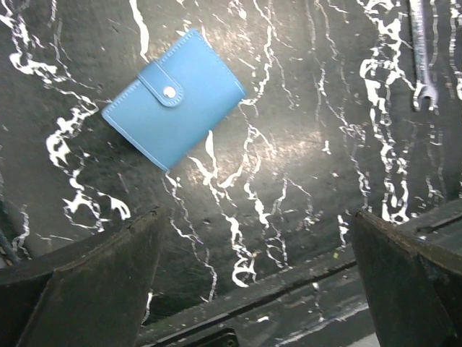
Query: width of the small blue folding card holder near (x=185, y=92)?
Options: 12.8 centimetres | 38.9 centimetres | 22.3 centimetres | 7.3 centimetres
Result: 7.3 centimetres
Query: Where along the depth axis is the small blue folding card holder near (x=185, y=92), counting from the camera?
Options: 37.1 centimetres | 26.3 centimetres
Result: 26.3 centimetres
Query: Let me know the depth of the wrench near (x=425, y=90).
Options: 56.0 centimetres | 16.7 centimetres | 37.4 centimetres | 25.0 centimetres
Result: 37.4 centimetres
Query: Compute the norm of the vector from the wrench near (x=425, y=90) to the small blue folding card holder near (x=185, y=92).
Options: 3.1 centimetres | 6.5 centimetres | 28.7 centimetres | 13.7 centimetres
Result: 28.7 centimetres
